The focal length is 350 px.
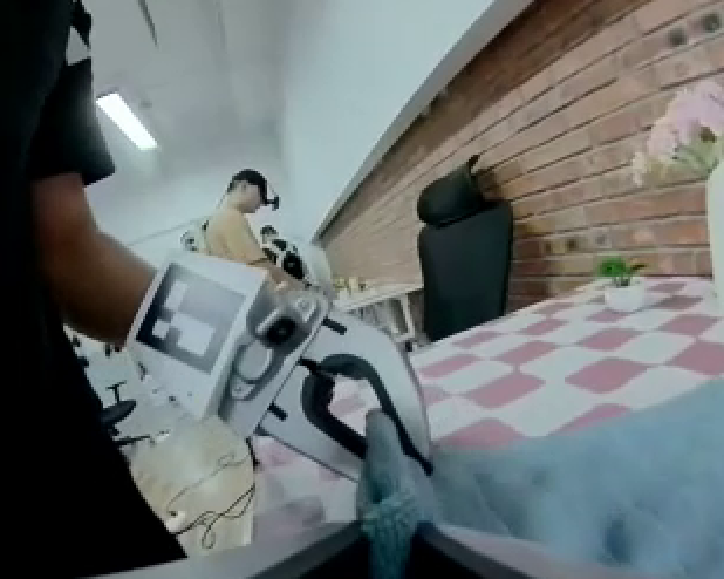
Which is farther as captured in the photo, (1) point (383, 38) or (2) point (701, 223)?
(1) point (383, 38)

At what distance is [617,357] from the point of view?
1.100ft

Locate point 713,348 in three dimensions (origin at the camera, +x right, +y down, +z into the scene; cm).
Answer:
(37.4, 4.7, 26.8)

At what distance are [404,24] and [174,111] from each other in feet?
11.789

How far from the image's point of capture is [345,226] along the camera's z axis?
3.221 meters

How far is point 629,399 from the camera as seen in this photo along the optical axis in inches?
9.81

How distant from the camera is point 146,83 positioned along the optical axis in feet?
9.790

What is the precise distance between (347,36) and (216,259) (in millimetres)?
1724

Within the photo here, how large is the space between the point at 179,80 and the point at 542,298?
3829mm

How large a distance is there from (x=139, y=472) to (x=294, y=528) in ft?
9.885

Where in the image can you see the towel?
(704, 462)

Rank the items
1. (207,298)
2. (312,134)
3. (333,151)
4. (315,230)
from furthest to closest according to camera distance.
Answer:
1. (315,230)
2. (312,134)
3. (333,151)
4. (207,298)

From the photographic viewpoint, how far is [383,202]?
6.980 ft

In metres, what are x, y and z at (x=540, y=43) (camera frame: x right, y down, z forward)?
(0.412, -0.620, 0.734)

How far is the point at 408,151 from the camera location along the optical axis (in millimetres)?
1592

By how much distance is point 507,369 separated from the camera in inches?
16.11

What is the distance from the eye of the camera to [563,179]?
806 mm

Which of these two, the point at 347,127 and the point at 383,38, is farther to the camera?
the point at 347,127
